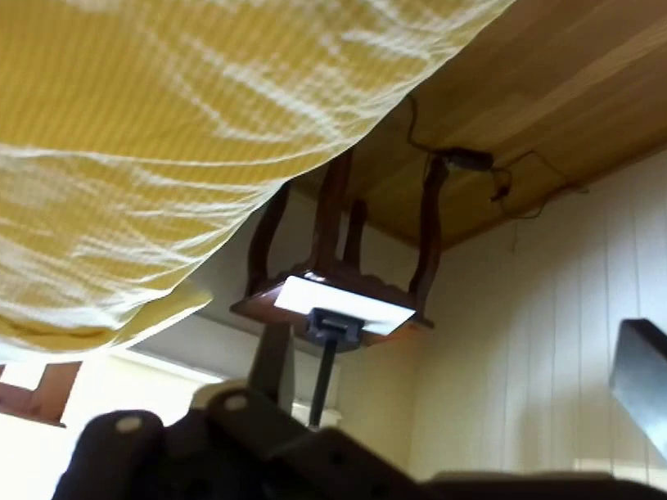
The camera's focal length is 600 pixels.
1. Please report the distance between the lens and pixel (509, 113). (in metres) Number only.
1.51
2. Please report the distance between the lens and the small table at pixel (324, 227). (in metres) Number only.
1.61
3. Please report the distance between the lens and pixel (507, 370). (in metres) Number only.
1.80
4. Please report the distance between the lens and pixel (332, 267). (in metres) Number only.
1.59
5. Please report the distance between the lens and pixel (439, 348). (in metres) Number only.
2.11
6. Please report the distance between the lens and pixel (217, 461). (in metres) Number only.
0.11
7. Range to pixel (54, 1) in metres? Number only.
0.33
